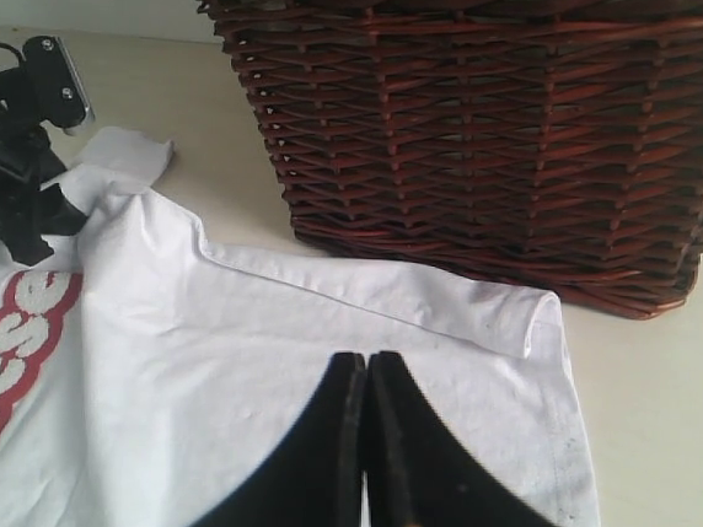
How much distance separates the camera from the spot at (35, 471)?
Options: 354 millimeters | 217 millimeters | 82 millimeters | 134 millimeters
354 millimeters
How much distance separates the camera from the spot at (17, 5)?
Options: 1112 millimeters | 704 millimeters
704 millimeters
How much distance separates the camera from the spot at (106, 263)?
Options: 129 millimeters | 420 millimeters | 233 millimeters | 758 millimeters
420 millimeters
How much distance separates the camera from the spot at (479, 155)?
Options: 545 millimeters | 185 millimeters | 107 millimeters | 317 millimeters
317 millimeters
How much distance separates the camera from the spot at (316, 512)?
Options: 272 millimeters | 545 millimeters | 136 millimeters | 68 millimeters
68 millimeters
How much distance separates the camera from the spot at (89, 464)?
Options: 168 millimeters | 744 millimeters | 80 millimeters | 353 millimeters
353 millimeters
